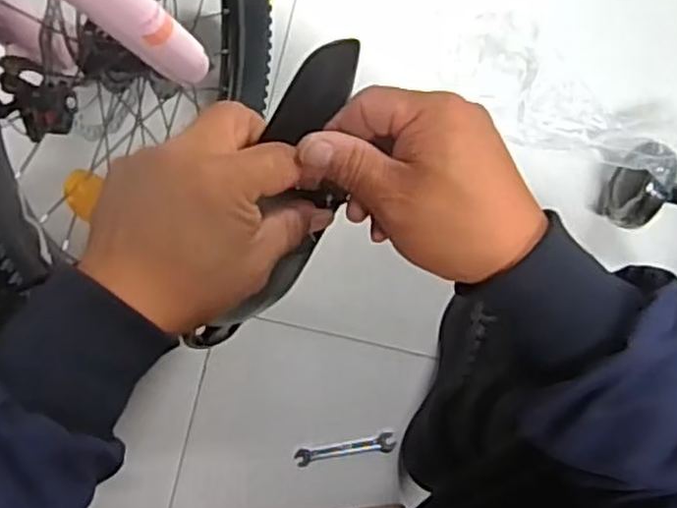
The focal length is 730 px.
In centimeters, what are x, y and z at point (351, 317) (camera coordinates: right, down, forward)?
(1.5, 7.7, 87.8)

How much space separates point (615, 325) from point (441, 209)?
0.313 feet

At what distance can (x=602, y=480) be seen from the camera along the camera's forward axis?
14.12 inches

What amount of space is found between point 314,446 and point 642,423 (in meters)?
0.576

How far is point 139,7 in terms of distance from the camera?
48.0 cm

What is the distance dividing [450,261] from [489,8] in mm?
655

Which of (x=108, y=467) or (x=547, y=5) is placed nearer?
(x=108, y=467)

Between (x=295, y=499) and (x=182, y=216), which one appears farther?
(x=295, y=499)

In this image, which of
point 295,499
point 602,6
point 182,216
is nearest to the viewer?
point 182,216

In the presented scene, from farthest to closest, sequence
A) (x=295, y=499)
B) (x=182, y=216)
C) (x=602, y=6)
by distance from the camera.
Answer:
1. (x=602, y=6)
2. (x=295, y=499)
3. (x=182, y=216)

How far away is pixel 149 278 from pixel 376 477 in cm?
60.1

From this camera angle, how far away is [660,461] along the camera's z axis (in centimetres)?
33.3

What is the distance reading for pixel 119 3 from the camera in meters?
0.465

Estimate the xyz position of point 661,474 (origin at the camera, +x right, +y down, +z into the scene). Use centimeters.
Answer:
(15.0, 10.2, 33.5)

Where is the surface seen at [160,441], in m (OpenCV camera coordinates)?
(-0.203, 0.214, 0.842)

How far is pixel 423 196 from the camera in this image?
0.347 m

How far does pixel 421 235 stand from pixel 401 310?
53.8cm

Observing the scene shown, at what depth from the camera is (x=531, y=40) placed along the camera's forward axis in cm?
92.2

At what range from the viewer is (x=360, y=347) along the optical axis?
34.72 inches

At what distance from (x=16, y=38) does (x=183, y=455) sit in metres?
0.491

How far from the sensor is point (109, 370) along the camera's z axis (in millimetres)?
347

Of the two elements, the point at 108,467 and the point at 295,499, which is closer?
the point at 108,467

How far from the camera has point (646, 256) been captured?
0.940 meters
